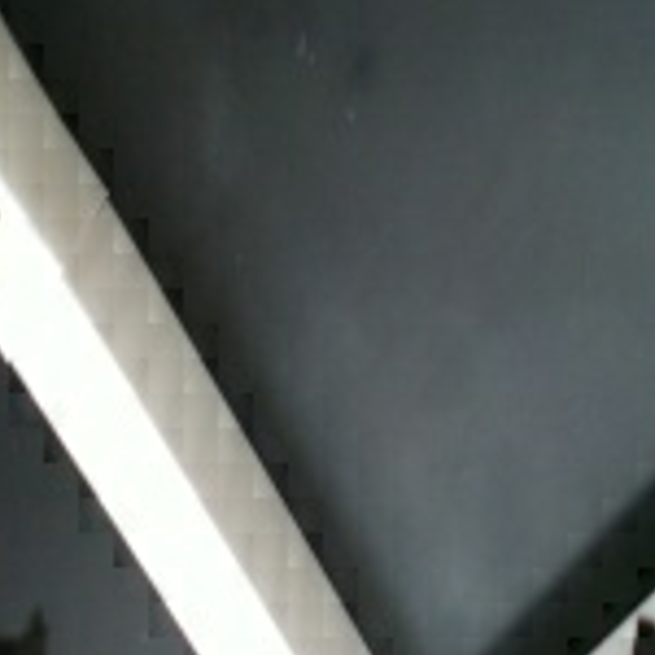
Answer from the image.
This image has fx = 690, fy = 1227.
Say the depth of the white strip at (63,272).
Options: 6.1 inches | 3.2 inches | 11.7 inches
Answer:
6.1 inches
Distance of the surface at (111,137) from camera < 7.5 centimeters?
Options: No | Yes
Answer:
No
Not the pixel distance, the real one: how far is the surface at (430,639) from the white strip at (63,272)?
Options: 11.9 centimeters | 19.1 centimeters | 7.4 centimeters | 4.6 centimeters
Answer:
11.9 centimeters
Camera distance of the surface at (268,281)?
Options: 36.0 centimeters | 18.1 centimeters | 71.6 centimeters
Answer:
18.1 centimeters
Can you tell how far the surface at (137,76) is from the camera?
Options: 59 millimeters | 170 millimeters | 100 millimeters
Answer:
170 millimeters
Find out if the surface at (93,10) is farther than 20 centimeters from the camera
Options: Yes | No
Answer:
No
